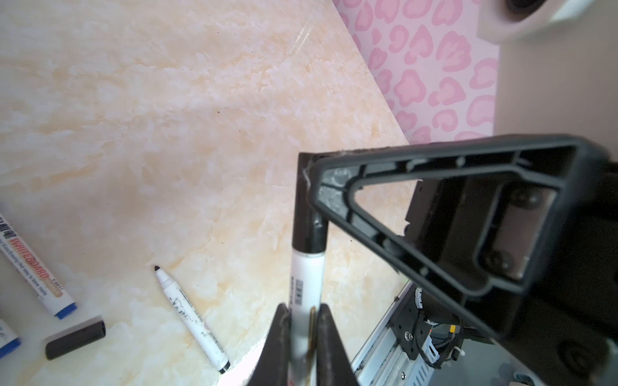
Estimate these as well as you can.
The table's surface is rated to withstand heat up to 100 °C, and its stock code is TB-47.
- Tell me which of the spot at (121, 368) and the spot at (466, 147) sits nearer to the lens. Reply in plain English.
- That's the spot at (466, 147).
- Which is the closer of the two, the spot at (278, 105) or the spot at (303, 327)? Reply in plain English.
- The nearer one is the spot at (303, 327).
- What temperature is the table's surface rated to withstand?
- 100 °C
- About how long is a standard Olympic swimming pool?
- 50 metres
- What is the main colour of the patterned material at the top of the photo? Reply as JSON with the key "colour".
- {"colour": "pink"}
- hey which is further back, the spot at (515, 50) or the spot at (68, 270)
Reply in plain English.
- It's the spot at (68, 270).
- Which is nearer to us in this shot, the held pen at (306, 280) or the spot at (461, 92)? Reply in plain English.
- It looks like the held pen at (306, 280) is nearer.
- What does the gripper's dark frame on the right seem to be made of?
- black plastic
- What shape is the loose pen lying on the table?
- long, thin cylinder
